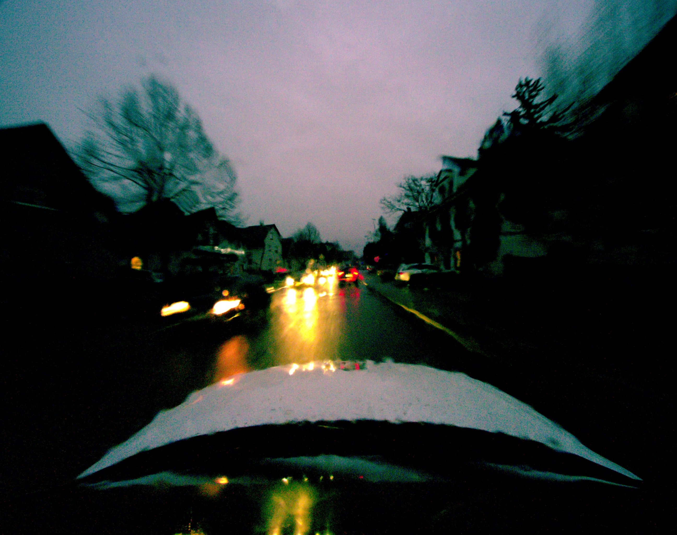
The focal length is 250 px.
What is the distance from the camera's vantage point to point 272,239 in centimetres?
5259

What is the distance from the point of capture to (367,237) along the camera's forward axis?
36695mm

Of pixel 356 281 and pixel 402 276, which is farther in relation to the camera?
pixel 356 281

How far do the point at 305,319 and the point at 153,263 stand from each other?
85.3ft

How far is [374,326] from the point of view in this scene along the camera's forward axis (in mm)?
6591

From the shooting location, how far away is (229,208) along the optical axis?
1273 centimetres

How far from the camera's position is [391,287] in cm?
1785

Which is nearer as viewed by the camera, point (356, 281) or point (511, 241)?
point (511, 241)

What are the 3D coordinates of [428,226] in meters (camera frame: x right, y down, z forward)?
(8.84, -4.01, 26.29)

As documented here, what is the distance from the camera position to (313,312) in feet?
28.1

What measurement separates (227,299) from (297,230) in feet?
139

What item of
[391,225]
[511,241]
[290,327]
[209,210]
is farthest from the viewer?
[391,225]

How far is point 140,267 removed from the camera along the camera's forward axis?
85.9ft

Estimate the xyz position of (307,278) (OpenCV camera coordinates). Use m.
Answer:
(-3.00, 1.01, 21.35)

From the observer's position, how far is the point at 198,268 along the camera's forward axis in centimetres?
2604

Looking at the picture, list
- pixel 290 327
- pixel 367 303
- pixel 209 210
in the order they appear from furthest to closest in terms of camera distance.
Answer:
pixel 209 210 → pixel 367 303 → pixel 290 327

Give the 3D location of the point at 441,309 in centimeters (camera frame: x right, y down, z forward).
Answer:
(302, 133, 784)

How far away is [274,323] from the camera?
23.7 ft

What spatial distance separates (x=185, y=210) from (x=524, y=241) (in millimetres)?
19277

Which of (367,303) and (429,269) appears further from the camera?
(429,269)

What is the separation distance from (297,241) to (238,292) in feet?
138

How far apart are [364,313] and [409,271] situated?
1079cm

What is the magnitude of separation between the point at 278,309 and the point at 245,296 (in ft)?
8.11
